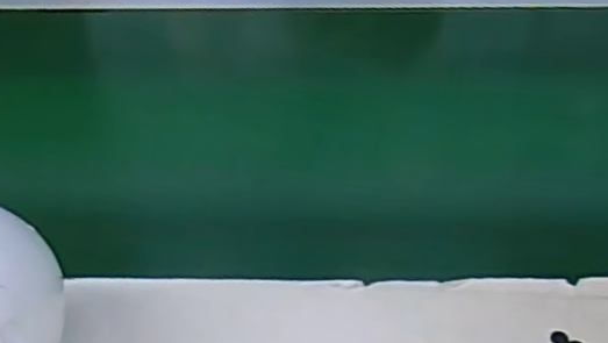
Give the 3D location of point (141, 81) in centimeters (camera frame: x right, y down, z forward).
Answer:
(-28.1, -15.6, 127.0)

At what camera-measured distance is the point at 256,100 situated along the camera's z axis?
4.256 ft

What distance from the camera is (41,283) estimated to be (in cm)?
35.2

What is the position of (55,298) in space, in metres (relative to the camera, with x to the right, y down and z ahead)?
(-0.122, 0.062, 0.364)

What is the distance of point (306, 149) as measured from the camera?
4.302 ft

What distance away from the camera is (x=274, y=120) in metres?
1.305

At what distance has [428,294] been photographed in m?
0.420

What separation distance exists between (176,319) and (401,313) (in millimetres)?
128

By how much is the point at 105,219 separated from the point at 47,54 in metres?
0.303

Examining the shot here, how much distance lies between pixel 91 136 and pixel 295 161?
0.359 metres

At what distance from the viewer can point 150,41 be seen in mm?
1252

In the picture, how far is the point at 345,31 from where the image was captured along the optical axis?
1251 millimetres

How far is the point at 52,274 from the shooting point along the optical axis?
366 millimetres

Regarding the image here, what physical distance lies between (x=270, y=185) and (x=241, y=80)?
19.6 cm

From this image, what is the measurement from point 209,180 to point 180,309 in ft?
2.982

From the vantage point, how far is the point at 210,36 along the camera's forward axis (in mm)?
1263

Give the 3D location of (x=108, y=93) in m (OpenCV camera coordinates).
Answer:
(-0.336, -0.135, 1.267)
